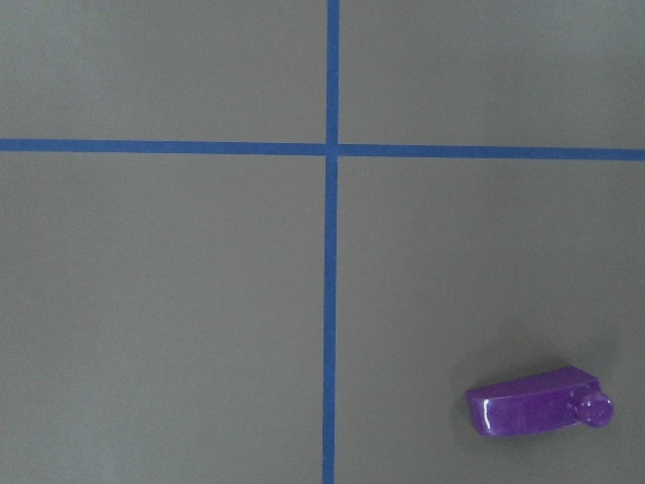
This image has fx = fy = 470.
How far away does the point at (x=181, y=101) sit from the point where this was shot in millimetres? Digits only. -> 378
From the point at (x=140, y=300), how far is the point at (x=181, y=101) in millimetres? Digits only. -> 165
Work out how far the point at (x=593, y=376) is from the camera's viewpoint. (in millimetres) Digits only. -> 358
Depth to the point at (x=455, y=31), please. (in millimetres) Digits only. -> 382
